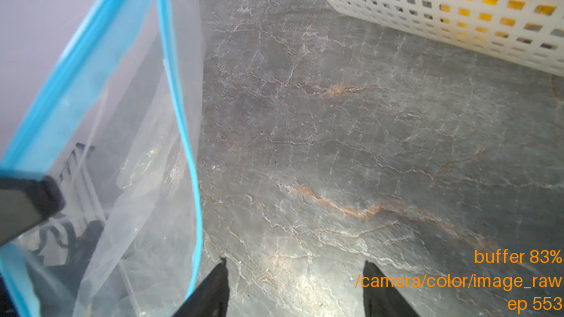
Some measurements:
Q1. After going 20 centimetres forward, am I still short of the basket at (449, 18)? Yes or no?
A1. No.

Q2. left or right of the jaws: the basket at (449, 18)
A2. Right.

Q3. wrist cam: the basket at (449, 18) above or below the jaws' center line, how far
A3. Up 9.7 centimetres.

